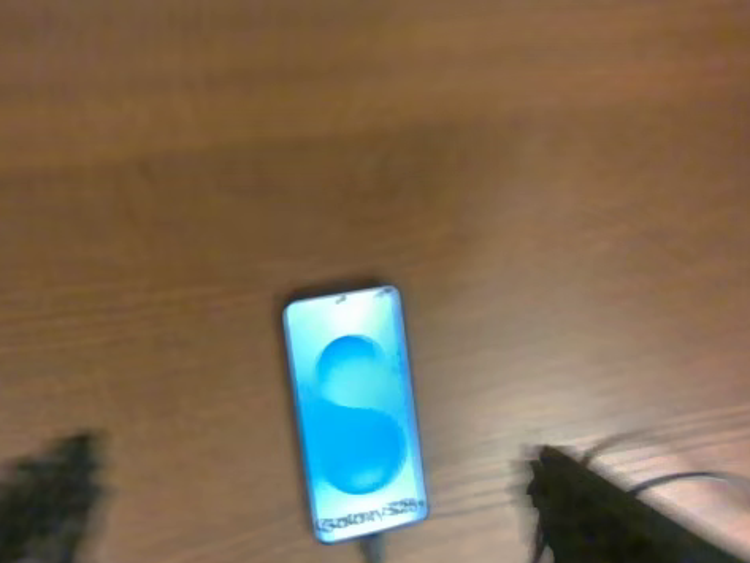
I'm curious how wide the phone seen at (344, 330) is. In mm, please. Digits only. 75
